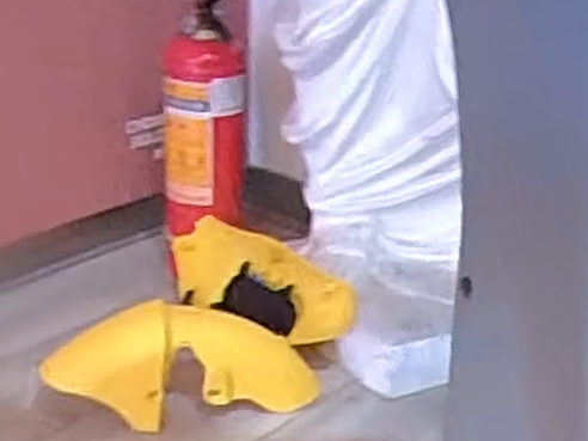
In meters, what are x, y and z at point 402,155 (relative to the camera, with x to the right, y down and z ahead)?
(0.159, -0.095, 1.391)

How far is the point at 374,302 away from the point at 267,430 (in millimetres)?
234

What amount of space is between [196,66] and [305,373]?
499 millimetres

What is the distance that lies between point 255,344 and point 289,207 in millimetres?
599

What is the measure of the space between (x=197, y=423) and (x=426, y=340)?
31.6 cm

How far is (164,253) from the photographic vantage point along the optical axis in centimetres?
154.7

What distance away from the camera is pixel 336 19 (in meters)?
1.29

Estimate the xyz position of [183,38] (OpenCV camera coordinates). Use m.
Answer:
(-0.165, -0.272, 1.424)

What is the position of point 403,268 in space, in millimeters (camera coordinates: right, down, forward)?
(167, 73, 1444)

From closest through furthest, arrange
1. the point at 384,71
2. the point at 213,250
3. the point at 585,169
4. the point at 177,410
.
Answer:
the point at 585,169 < the point at 177,410 < the point at 384,71 < the point at 213,250

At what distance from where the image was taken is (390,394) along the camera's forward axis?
4.150 ft

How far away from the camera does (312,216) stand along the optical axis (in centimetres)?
145.2

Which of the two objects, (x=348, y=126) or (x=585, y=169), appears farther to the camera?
(x=348, y=126)

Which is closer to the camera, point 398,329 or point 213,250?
point 398,329

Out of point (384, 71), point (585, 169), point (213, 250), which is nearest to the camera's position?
point (585, 169)

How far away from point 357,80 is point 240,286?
351 mm

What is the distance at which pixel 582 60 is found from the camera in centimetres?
44.8

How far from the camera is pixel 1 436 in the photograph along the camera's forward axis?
3.706 feet

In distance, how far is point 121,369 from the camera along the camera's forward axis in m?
1.16

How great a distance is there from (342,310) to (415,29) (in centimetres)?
42.0

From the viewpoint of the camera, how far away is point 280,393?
1227mm

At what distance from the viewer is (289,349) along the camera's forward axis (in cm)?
126.0
